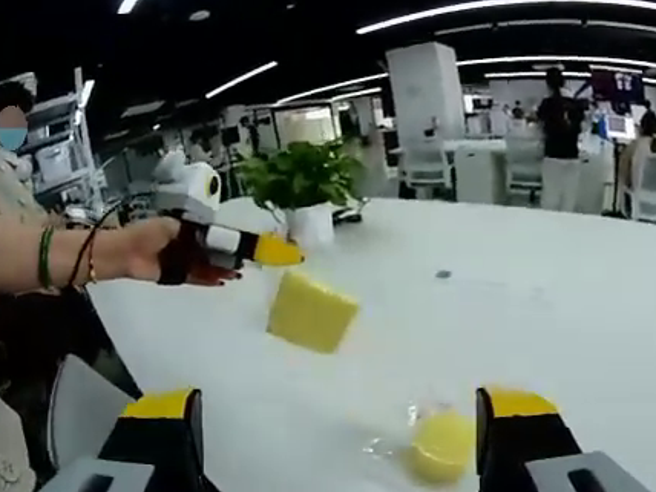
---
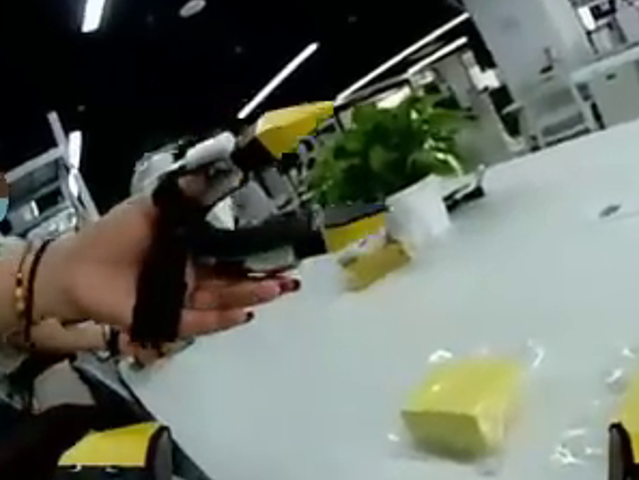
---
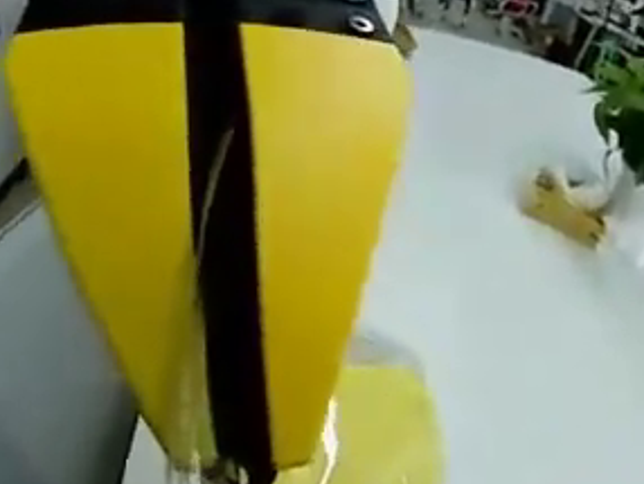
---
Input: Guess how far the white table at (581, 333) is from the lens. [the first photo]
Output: The white table at (581, 333) has a depth from the camera of 15.8 inches.
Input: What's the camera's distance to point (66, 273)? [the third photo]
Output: From the lens, point (66, 273) is about 13.3 inches away.
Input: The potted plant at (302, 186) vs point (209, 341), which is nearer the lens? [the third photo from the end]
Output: Between the potted plant at (302, 186) and point (209, 341), the one that comes first in depth is point (209, 341).
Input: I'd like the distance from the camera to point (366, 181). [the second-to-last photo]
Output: The z-distance from the camera to point (366, 181) is 37.0 inches.
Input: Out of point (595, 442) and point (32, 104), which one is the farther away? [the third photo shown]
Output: Between point (595, 442) and point (32, 104), the more distant from the lens is point (595, 442).
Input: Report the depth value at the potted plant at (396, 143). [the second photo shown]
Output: The scene depth at the potted plant at (396, 143) is 35.6 inches.
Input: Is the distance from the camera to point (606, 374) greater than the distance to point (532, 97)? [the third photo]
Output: No.
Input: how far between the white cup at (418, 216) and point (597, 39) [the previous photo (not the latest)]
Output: distance from the white cup at (418, 216) to point (597, 39) is roughly 215.9 inches
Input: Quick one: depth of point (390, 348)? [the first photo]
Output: From where the picture was taken, point (390, 348) is about 19.6 inches away.
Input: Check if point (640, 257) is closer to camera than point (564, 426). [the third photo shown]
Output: No.
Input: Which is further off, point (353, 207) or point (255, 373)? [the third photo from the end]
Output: Of point (353, 207) and point (255, 373), the one sitting further away is point (353, 207).
